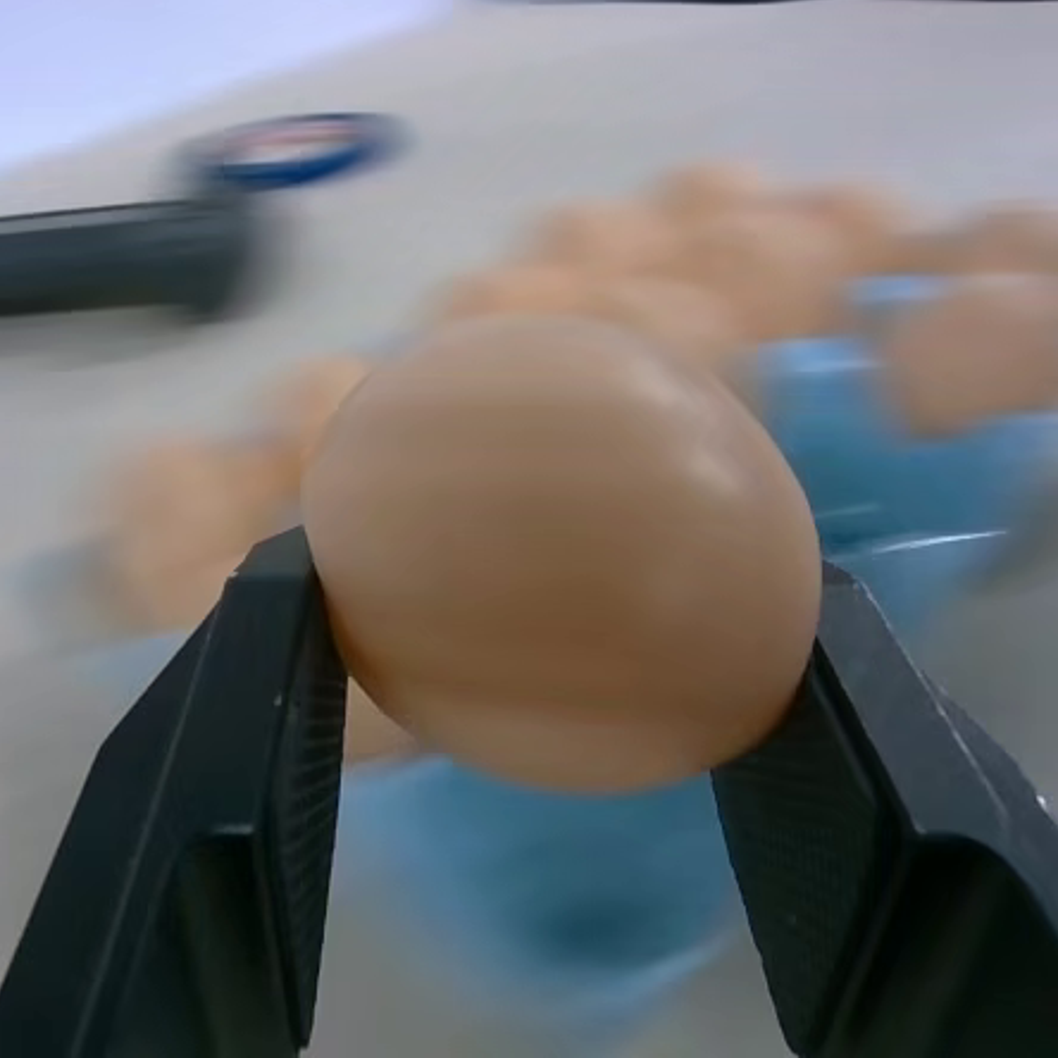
How much jaw opening does the tan egg near (561, 532) require?
Answer: About 1.6 in
How far does the camera sit from the tan egg near (561, 532)?
Answer: About 2.8 in
